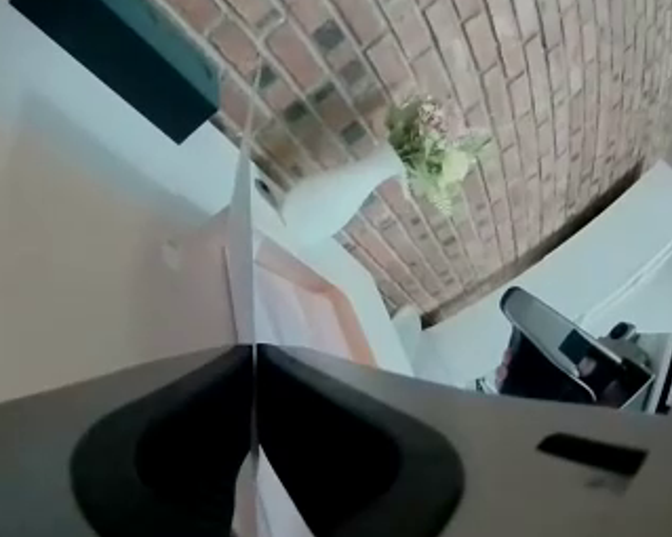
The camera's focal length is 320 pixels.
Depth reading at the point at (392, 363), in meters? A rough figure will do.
It's about 0.69 m away.

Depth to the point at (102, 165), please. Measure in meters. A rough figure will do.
It's 0.20 m away.

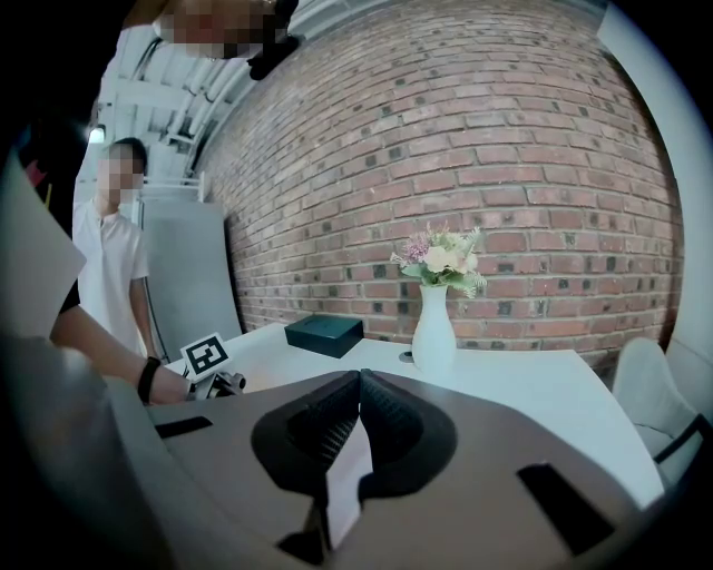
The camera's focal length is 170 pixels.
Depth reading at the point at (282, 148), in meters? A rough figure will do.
It's about 0.65 m away.

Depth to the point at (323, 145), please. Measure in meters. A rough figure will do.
It's 0.54 m away.

